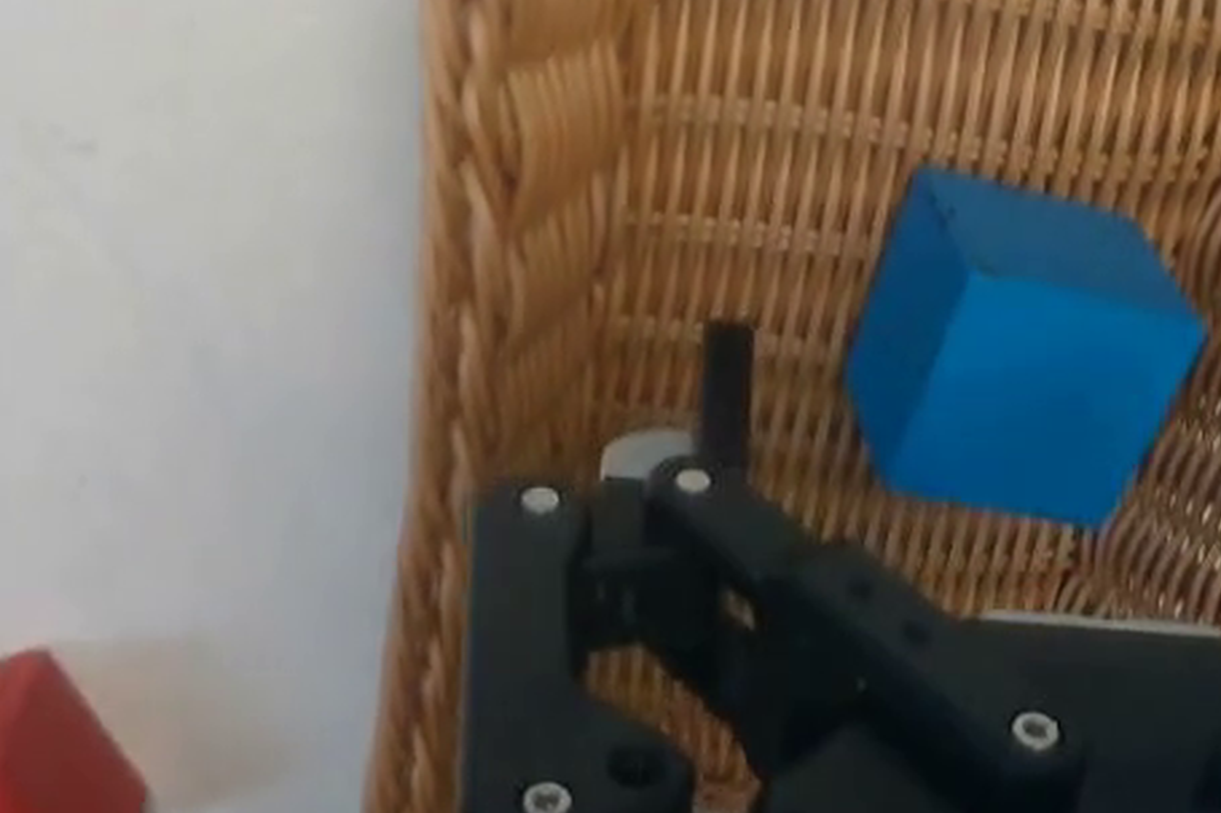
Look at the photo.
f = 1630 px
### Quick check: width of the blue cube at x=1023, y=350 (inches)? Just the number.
2.8

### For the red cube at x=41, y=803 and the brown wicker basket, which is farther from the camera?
red cube

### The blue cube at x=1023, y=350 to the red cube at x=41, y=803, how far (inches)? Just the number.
9.7

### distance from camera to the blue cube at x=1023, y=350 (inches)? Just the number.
12.1

